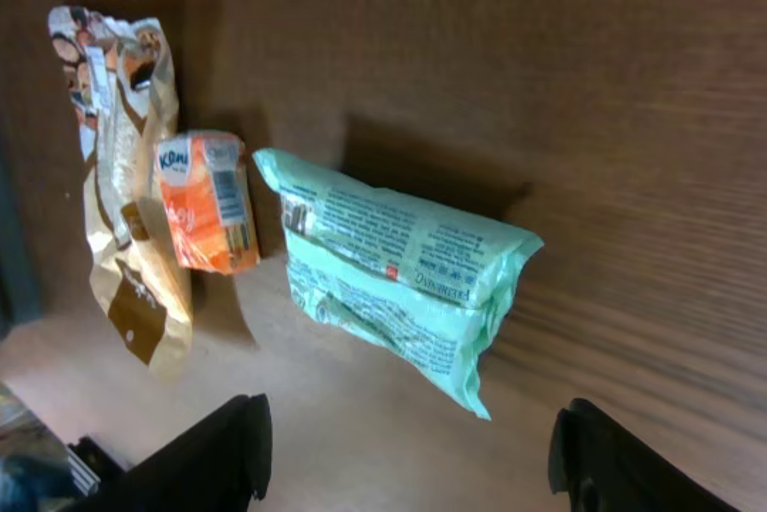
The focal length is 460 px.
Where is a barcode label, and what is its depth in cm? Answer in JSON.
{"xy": [230, 205], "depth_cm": 24.6}
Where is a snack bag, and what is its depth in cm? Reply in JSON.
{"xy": [199, 162], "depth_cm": 23.8}
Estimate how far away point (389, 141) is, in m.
0.198
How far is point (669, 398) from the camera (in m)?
0.157
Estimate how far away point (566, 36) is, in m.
0.148
